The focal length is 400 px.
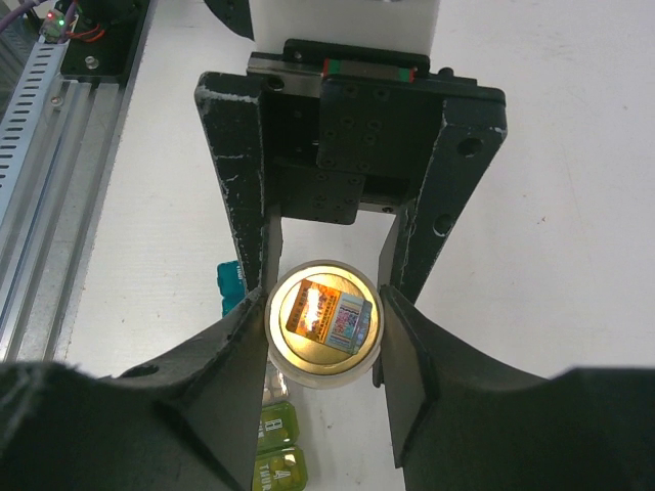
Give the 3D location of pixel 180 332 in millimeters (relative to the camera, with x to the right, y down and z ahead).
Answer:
(-121, 69, 324)

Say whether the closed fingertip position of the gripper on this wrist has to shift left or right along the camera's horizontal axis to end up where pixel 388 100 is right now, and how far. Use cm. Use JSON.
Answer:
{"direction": "right", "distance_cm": 2.1}

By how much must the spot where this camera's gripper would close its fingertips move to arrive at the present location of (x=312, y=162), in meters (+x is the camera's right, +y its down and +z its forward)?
(-0.006, -0.055, 0.023)

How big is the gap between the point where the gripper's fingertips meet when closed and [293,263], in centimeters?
20.1

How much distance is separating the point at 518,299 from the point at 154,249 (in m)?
0.32

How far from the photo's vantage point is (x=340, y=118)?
0.467ft

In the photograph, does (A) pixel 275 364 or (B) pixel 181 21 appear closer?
(A) pixel 275 364

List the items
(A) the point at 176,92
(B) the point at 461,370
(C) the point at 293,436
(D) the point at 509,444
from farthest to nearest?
(A) the point at 176,92 > (C) the point at 293,436 > (B) the point at 461,370 > (D) the point at 509,444

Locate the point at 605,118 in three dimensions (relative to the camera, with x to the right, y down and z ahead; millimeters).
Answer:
(291, -137, 415)

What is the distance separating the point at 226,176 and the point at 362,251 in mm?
221

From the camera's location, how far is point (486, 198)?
1.230ft

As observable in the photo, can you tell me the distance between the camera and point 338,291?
13.2cm

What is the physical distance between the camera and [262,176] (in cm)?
14.5

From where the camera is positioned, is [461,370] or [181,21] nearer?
[461,370]

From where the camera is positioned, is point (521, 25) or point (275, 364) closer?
point (275, 364)

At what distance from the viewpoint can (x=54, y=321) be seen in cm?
32.9

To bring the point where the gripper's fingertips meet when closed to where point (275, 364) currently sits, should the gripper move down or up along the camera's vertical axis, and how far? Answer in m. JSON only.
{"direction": "down", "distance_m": 0.020}

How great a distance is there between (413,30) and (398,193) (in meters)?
0.08

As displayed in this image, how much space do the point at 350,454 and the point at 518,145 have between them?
0.33m

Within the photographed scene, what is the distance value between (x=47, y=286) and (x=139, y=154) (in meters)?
0.14

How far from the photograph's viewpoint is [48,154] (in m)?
0.39

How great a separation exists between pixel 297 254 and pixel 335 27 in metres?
0.24

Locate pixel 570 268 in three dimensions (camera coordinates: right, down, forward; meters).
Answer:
(0.214, 0.018, 0.350)

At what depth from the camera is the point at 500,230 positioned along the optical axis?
14.30 inches

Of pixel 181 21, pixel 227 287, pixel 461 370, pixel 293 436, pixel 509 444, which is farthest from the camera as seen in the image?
pixel 181 21

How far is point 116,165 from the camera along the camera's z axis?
38.2cm

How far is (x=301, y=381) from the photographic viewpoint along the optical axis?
0.13 m
